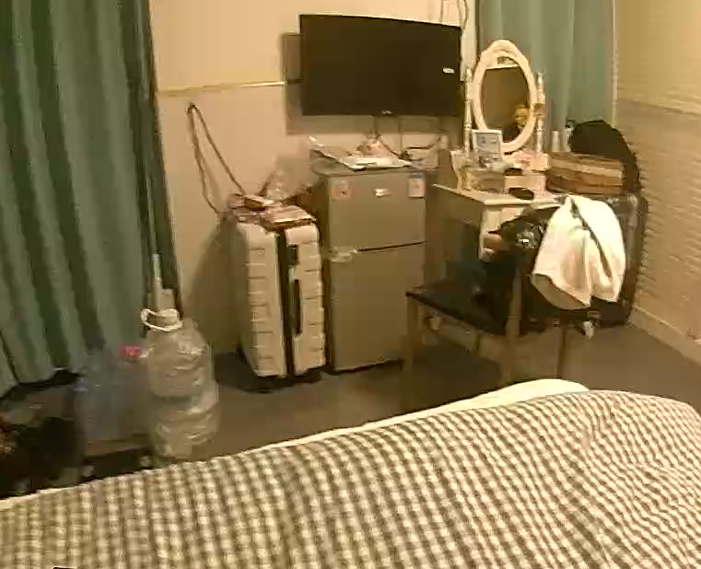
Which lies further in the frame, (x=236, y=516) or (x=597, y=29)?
(x=597, y=29)

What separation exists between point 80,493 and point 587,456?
0.700m

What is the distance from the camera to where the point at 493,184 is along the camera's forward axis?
244.6 centimetres

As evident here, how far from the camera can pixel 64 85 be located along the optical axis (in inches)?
76.52

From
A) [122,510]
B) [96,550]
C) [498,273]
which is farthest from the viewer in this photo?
[498,273]

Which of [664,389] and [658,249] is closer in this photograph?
[664,389]

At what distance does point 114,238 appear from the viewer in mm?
2229

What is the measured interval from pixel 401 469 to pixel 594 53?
9.170 feet

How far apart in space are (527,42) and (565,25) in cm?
28.0

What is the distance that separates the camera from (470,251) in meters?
2.343

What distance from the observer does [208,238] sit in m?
2.340

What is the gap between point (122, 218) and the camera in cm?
222.3

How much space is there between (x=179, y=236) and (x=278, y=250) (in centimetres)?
55.6

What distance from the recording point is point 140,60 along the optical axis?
2.039m

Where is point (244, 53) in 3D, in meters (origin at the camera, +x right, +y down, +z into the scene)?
(-0.403, -0.965, 2.170)

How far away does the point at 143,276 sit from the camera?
2318 mm

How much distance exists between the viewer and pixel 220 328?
2.474m

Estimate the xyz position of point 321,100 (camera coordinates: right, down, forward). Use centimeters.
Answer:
(-10.9, -77.6, 229.2)

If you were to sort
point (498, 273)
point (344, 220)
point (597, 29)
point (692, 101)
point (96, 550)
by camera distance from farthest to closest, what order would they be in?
1. point (597, 29)
2. point (692, 101)
3. point (344, 220)
4. point (498, 273)
5. point (96, 550)

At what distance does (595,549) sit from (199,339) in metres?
1.516

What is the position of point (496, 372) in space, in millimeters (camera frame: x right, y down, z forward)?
(590, 335, 2212)

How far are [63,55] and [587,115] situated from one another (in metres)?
2.460

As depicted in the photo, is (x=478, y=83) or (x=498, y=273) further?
(x=478, y=83)
